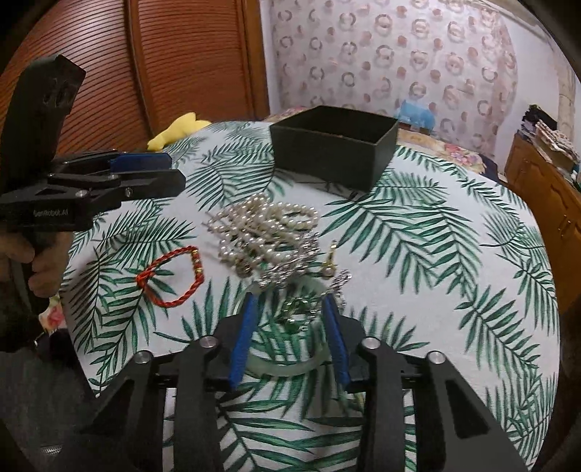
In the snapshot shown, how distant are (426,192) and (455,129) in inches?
76.23

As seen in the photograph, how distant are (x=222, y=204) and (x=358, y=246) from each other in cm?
14.6

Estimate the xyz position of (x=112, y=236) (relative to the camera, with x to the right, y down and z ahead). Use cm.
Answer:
(-22.1, -1.1, 21.6)

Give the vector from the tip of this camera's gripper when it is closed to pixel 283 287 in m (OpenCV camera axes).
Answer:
(-0.005, -0.007, 0.026)

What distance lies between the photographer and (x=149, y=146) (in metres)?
0.596

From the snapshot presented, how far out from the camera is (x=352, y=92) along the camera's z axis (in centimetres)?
164.3

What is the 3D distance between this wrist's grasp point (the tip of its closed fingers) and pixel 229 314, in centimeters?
4.6

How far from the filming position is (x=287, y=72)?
177.2 centimetres

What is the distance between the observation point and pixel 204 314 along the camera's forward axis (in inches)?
5.72

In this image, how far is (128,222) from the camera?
0.761ft

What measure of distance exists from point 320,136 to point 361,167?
0.172 feet

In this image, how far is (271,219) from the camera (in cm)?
19.5

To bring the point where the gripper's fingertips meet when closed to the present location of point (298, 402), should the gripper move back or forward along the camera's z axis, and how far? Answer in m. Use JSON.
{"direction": "back", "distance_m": 0.027}

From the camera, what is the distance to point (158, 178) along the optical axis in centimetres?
11.8

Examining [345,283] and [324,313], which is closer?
[324,313]

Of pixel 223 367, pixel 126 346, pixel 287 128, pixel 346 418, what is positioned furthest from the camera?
pixel 287 128

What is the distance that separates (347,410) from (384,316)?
6.6 cm

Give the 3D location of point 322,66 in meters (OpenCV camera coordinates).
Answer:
(0.309, -1.665, 1.581)

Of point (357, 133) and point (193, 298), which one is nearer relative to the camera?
point (193, 298)

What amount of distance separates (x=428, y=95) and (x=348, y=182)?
1.970 m

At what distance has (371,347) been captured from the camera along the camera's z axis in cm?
7.5

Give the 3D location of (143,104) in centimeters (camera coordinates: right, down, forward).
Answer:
(-63.8, -61.8, 68.0)

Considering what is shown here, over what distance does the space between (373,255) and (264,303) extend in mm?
92

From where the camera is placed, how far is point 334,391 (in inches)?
4.14

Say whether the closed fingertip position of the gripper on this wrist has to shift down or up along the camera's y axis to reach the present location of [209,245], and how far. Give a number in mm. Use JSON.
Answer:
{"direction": "up", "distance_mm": 36}

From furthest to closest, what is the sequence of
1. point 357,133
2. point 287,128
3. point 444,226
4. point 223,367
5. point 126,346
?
point 357,133 → point 287,128 → point 444,226 → point 126,346 → point 223,367

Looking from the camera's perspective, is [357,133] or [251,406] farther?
[357,133]
